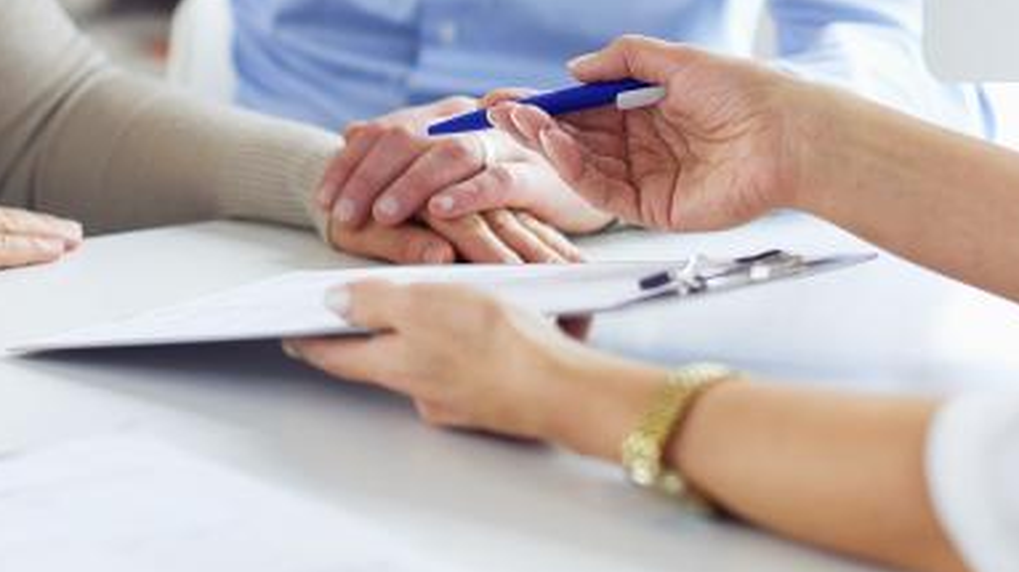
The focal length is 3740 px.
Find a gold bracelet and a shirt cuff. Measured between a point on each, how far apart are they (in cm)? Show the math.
Gold bracelet: pixel (663, 432), depth: about 138.9 cm
Shirt cuff: pixel (1004, 493), depth: about 126.9 cm
Difference across the image: about 10.4 cm
Depth difference = 138.9 - 126.9 = 12.0 cm
Distance = sqrt(difference across the image^2 + depth difference^2) = sqrt(10.4^2 + 12.0^2) = 15.9 cm
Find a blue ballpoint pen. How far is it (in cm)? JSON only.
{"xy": [562, 105], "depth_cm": 184.1}
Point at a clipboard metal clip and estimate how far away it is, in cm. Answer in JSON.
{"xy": [738, 272], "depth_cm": 172.0}
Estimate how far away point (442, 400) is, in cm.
150.1
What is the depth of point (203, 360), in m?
1.65
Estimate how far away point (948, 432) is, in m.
1.29
